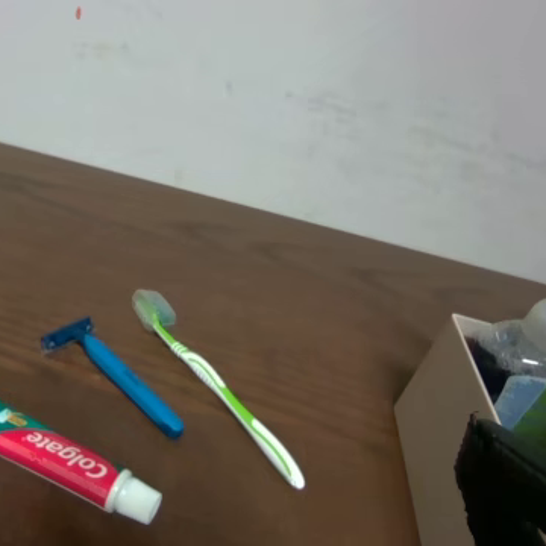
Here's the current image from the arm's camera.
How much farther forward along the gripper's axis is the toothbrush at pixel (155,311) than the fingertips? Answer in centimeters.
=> 25.5 centimeters
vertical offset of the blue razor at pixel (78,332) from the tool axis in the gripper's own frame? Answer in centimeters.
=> down 11.6 centimeters
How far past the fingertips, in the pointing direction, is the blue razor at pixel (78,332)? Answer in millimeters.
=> 219 millimeters
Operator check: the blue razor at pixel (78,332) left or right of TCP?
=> left
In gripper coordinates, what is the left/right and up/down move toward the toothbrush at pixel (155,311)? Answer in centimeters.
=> left 4.5 centimeters, down 11.9 centimeters
